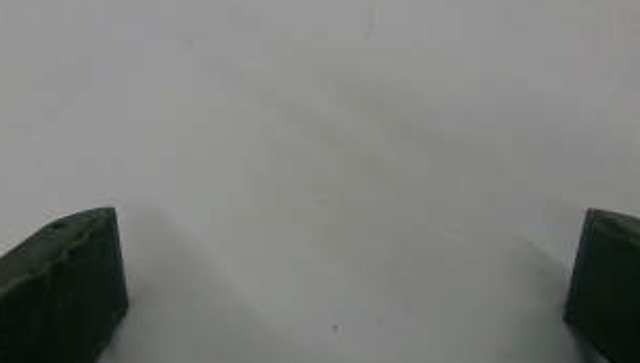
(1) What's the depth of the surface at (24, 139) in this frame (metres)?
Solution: It's about 0.146 m away.
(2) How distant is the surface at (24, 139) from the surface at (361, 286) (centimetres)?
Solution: Just about 11.9 cm.
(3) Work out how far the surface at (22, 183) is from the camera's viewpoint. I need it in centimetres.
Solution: Roughly 13.9 cm from the viewpoint.
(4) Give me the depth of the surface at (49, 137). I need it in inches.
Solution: Somewhere near 5.8 in.
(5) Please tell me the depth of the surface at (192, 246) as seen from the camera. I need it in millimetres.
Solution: I'd estimate 131 mm.
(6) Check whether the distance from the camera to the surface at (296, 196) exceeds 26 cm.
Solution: No
